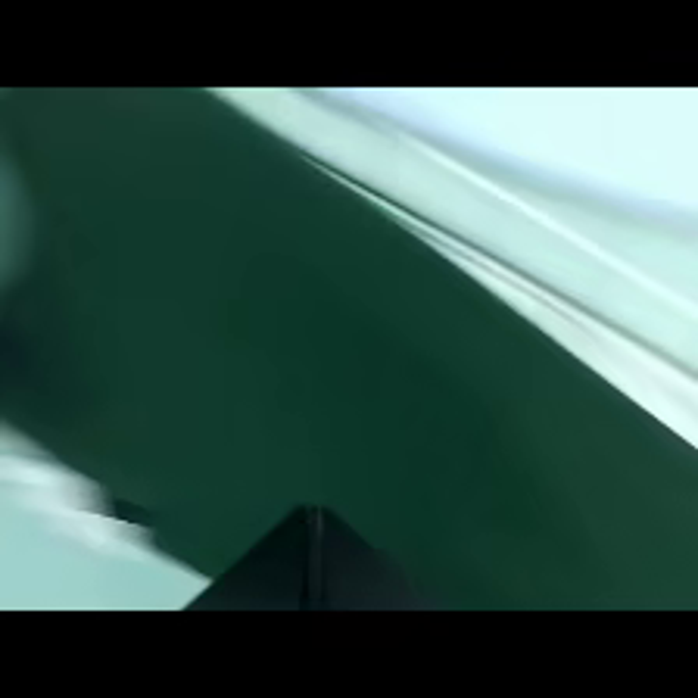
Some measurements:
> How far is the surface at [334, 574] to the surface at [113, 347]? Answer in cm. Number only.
26.5
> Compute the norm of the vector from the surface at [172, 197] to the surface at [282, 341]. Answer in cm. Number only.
9.3
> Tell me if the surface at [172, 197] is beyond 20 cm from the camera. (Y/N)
Y
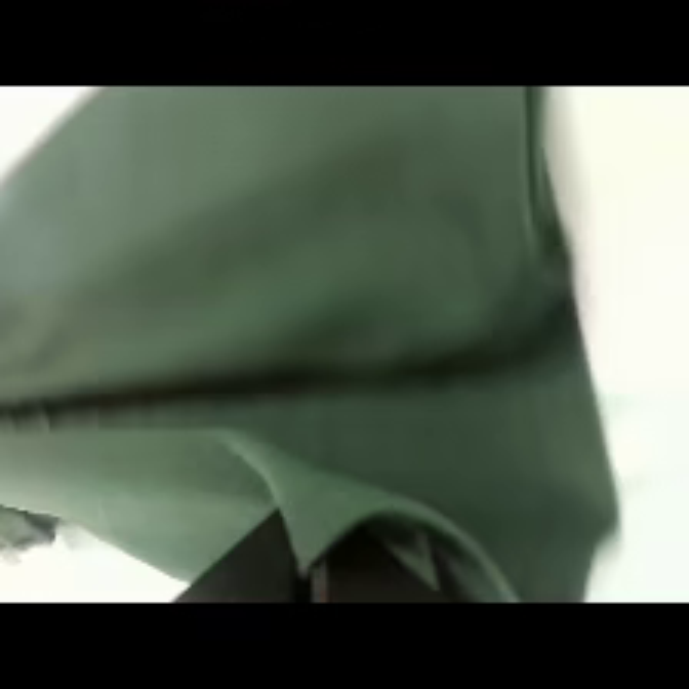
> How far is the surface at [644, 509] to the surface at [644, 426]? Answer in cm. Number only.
2.6
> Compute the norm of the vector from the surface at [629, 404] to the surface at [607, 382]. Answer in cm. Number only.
0.8
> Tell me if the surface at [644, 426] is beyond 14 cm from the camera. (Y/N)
Y
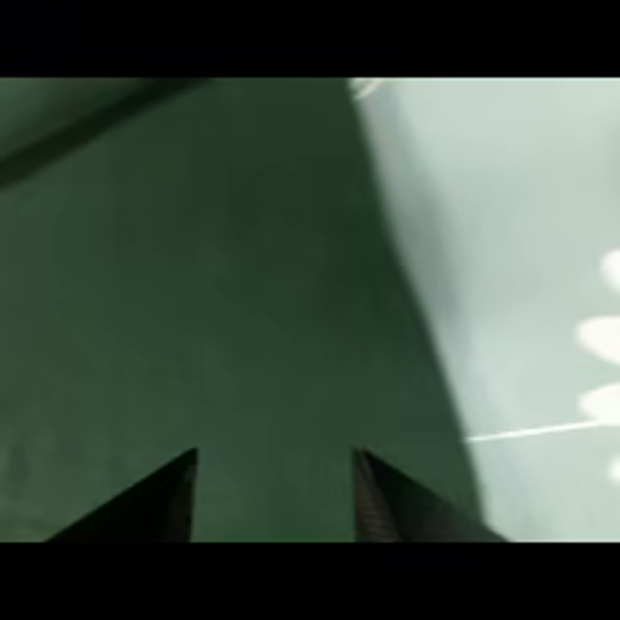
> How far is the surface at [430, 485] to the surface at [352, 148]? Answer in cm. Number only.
12.2
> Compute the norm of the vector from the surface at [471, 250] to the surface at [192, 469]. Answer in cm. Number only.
10.7
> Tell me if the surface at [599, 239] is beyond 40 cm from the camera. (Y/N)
N
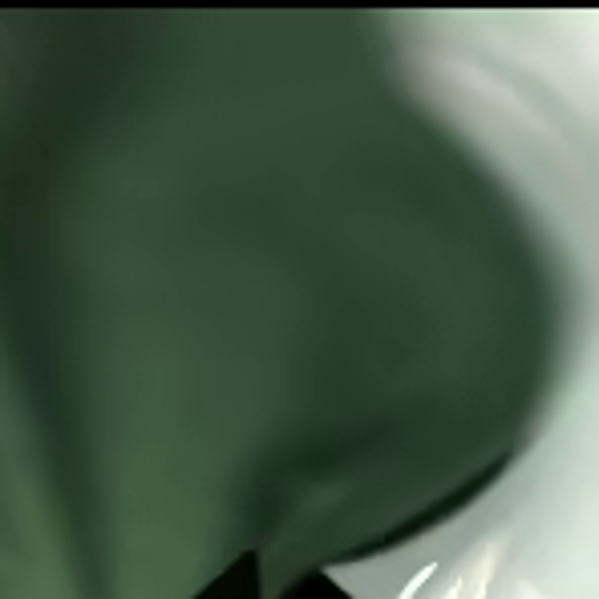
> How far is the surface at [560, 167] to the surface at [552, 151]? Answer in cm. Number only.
0.3
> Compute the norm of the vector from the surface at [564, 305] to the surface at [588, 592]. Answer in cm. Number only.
6.7
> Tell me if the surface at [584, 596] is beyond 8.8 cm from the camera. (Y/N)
Y
